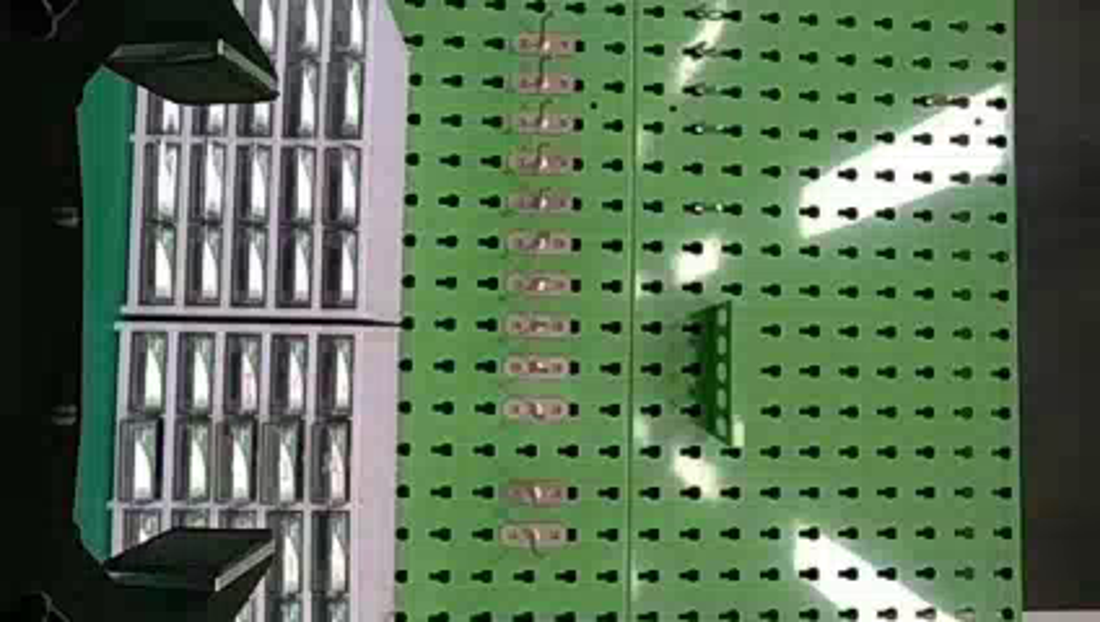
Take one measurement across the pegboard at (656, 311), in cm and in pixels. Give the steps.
Real size ≈ 75.8 cm
Endpoints: (406, 311), (1015, 311)
Size in pixels = 1015 - 406 = 609 px
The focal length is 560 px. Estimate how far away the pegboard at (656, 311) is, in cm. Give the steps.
Depth = focal length · real size / size in pixels = 560 · 75.8 / 609 = 69.7 cm
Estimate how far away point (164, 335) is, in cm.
50.3
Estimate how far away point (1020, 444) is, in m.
0.764
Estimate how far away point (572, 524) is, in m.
0.664
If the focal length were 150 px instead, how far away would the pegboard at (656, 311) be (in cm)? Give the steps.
Depth = focal length · real size / size in pixels = 150 · 75.8 / 609 = 18.7 cm
